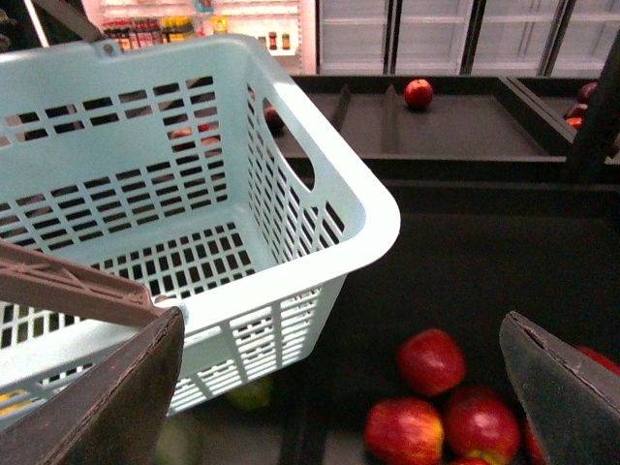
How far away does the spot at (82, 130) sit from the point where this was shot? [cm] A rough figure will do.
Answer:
Looking through the camera, the spot at (82, 130) is about 35 cm away.
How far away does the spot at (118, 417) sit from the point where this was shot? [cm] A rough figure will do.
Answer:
Looking through the camera, the spot at (118, 417) is about 7 cm away.
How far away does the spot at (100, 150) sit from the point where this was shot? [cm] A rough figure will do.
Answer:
Looking through the camera, the spot at (100, 150) is about 36 cm away.
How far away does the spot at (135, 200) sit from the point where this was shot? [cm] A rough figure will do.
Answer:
Looking through the camera, the spot at (135, 200) is about 40 cm away.
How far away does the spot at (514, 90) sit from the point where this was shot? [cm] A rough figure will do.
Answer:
Looking through the camera, the spot at (514, 90) is about 108 cm away.
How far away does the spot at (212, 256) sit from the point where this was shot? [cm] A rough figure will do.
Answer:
Looking through the camera, the spot at (212, 256) is about 42 cm away.
